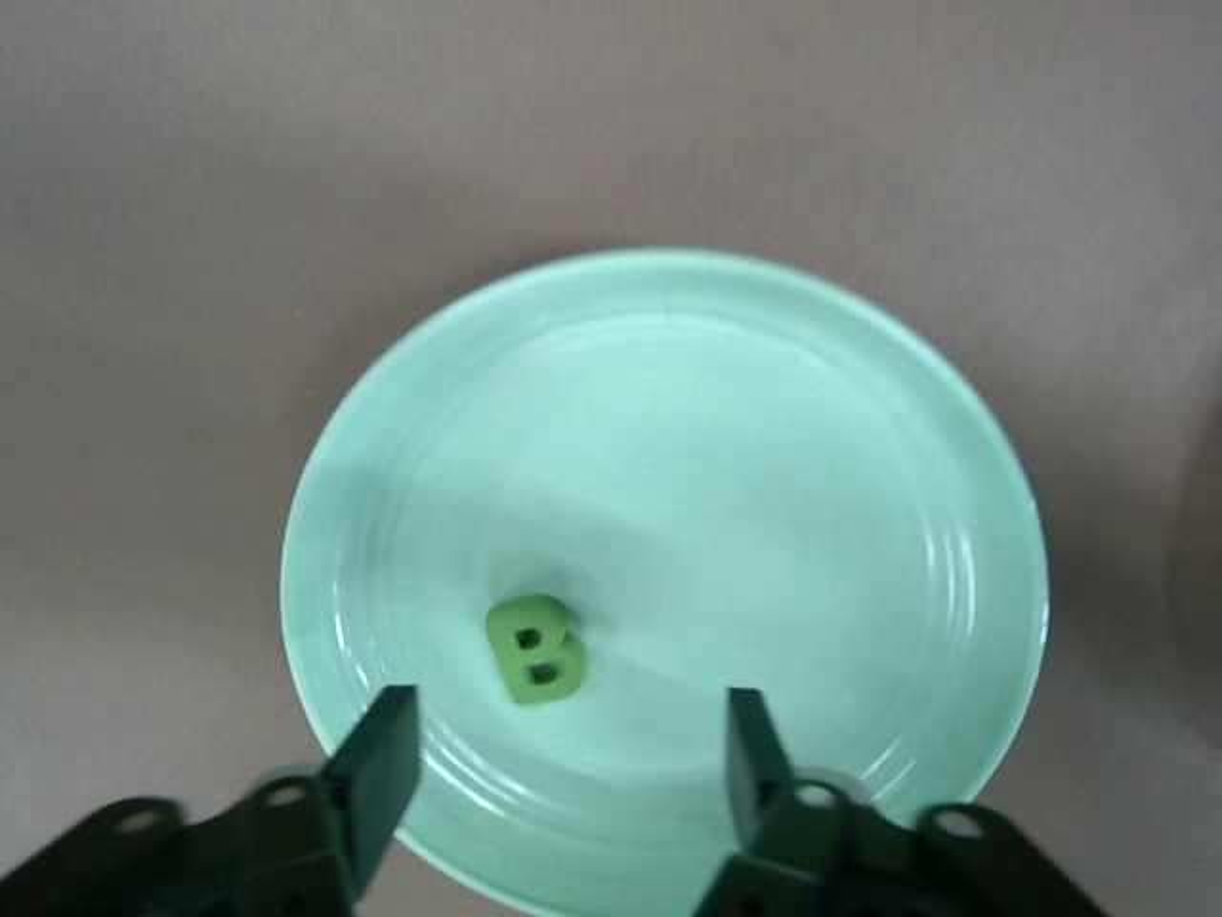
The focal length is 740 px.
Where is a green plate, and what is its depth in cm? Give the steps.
Pixel: (697, 447)
Edge pixels: (307, 713), (998, 431)
Apparent span = √((998 - 307)² + (713 - 431)²) = 746 px
True span ≈ 19.2 cm
Depth = focal length · true span / apparent span = 740 · 19.2 / 746 = 19.0 cm
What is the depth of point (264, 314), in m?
0.199
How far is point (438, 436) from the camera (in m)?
0.196
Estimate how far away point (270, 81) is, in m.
0.182
